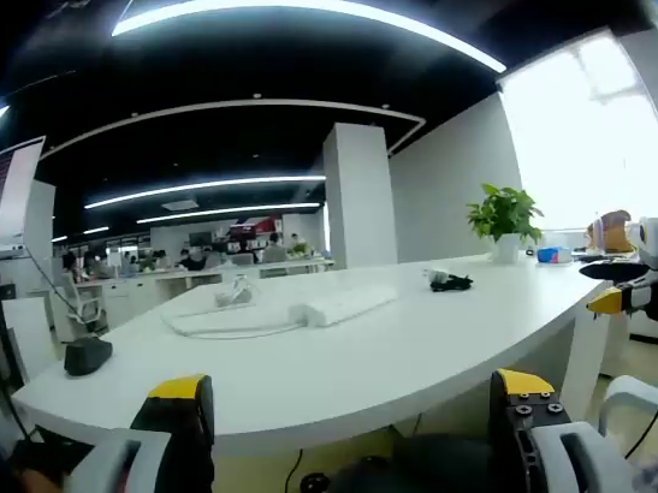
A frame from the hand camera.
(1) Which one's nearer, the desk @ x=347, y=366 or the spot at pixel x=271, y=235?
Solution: the desk @ x=347, y=366
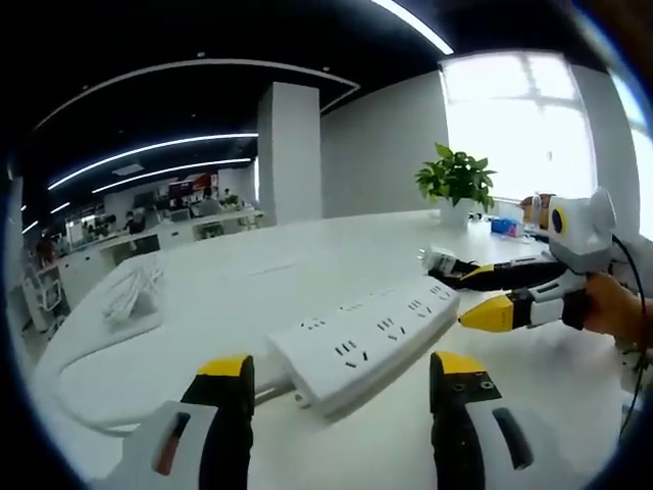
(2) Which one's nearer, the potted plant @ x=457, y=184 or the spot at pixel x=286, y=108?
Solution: the potted plant @ x=457, y=184
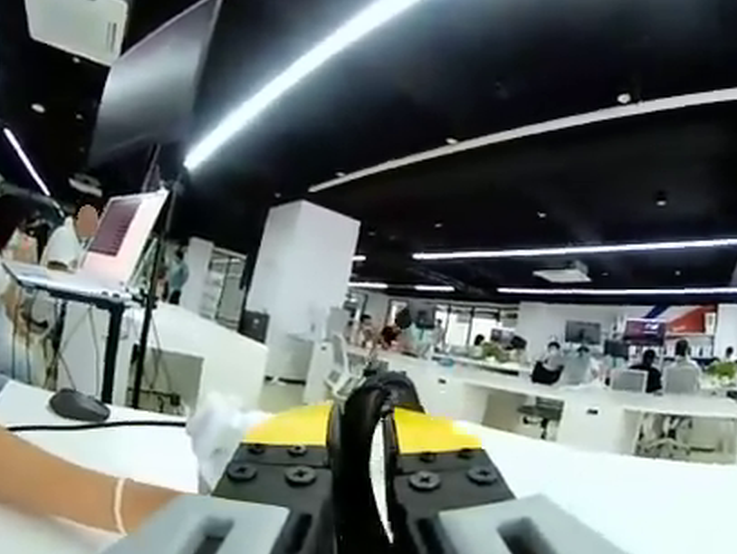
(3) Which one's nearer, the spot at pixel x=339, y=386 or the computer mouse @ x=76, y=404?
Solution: the computer mouse @ x=76, y=404
